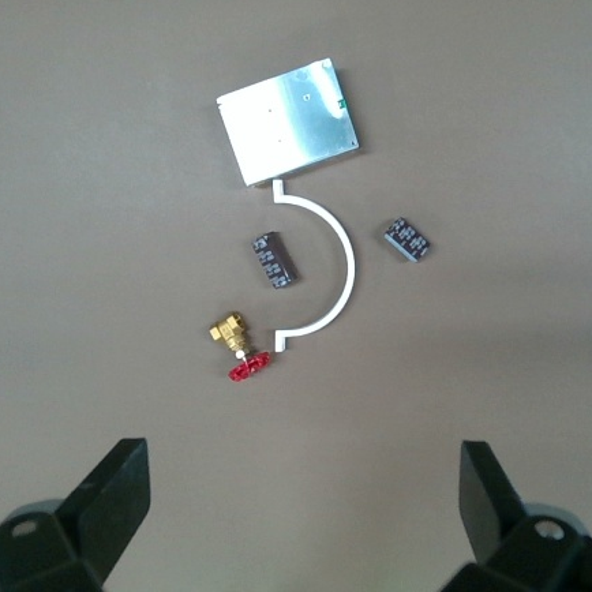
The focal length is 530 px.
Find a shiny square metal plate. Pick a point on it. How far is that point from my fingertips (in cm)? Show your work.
Where the fingertips would meet: pixel (303, 470), depth ~ 16.4 cm
Shiny square metal plate: pixel (288, 122), depth ~ 56.6 cm
Ahead = object depth - fingertip depth = 56.6 - 16.4 = 40.2 cm
Right of the fingertips ~ -4.2 cm
Down from the fingertips ~ -22.1 cm
Total distance = sqrt(ahead**2 + right**2 + down**2) = sqrt(40.2**2 + (-4.2)**2 + (-22.1)**2) = 46.1 cm
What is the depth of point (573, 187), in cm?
60.1
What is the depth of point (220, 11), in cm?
59.0
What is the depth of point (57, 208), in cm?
62.5
